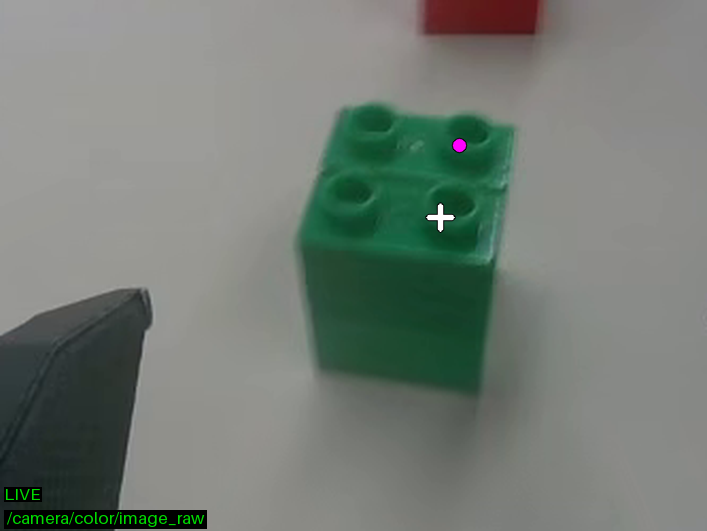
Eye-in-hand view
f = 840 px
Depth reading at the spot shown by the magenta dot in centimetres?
13.7 cm
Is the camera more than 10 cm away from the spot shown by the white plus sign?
Yep
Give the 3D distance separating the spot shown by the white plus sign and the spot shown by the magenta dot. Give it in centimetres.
1.7 cm
